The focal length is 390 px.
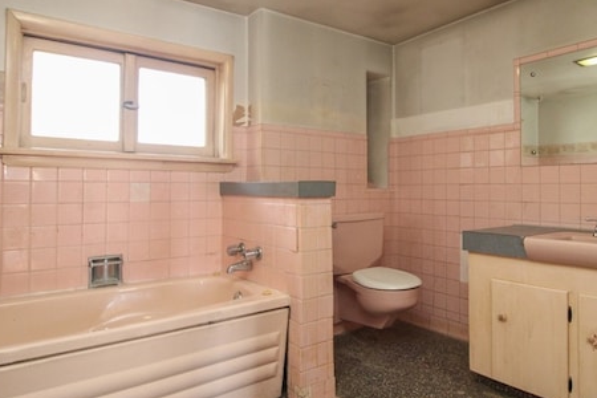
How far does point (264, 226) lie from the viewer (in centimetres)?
215

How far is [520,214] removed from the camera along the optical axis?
89.6 inches

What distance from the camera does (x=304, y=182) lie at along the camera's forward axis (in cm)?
182

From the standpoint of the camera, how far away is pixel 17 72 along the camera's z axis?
215cm

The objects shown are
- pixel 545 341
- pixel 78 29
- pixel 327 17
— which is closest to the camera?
pixel 545 341

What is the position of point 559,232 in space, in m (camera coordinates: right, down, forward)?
(1.37, 0.18, 1.91)

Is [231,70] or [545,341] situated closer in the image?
[545,341]

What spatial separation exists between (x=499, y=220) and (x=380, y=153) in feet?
3.83

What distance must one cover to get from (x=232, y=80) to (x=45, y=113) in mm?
1065

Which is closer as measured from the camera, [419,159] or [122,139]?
[122,139]

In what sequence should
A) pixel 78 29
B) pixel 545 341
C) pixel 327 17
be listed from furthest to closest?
pixel 327 17
pixel 78 29
pixel 545 341

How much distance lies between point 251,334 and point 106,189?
1.19 meters

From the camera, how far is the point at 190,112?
270 cm

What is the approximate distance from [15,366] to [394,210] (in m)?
2.48

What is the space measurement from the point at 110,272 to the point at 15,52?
124 centimetres

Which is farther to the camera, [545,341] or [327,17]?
[327,17]

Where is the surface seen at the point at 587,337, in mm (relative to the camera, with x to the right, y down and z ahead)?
(1226, 589, 1538)

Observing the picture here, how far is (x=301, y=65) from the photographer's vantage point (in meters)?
2.73

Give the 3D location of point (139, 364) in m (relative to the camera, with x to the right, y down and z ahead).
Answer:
(-0.62, 0.65, 1.65)

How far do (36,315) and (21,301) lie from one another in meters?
0.09

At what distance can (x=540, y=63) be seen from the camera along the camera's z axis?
85.9 inches

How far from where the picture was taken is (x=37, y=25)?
2172 mm

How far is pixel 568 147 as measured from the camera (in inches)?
82.5
